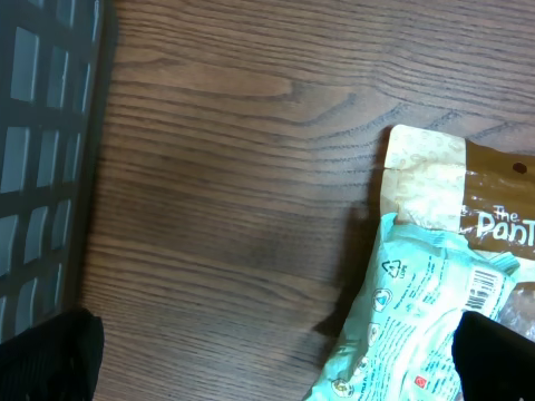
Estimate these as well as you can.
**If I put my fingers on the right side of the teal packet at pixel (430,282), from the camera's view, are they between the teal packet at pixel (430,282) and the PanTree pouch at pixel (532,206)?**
yes

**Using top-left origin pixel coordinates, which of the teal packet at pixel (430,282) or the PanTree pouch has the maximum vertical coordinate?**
the teal packet

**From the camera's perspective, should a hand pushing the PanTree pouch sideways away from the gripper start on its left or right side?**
left

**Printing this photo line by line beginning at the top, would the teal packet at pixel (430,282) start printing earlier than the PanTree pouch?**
no

